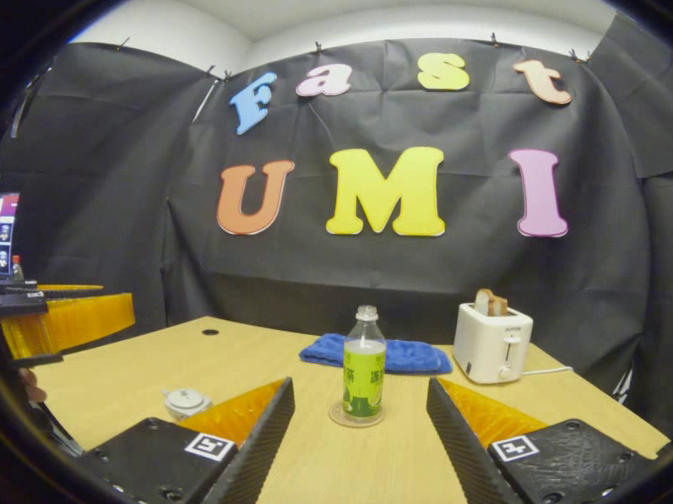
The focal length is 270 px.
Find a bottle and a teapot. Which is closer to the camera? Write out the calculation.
Bottle: at (363, 364), depth ≈ 34.7 cm
Teapot: at (186, 401), depth ≈ 24.8 cm
Compare the depths: 24.8 < 34.7
Closer: teapot
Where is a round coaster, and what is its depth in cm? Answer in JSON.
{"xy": [357, 422], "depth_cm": 36.1}
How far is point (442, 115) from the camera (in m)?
0.756
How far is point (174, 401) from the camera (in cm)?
23.8
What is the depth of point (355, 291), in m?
0.773
